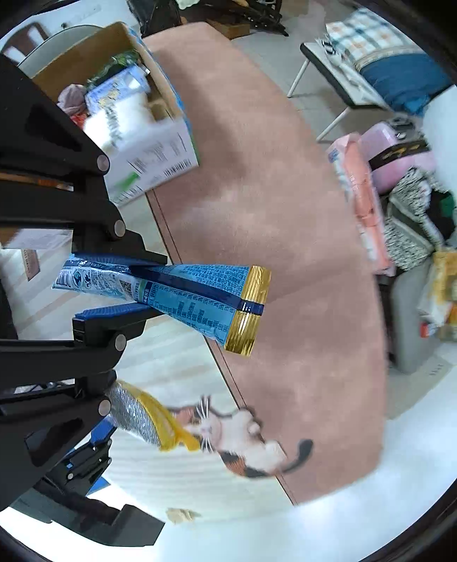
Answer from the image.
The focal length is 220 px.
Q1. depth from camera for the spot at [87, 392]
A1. 2.4 inches

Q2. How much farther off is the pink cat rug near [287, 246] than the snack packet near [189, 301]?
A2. 6.0 inches

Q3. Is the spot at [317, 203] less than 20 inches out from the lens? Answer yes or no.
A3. yes

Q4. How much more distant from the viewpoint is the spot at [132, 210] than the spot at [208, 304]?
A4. 6.3 inches

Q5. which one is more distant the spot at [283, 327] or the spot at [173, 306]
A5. the spot at [283, 327]

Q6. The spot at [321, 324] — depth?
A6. 9.8 inches

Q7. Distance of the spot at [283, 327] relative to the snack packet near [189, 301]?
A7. 7.6 inches

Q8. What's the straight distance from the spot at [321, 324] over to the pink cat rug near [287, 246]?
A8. 4.3 inches

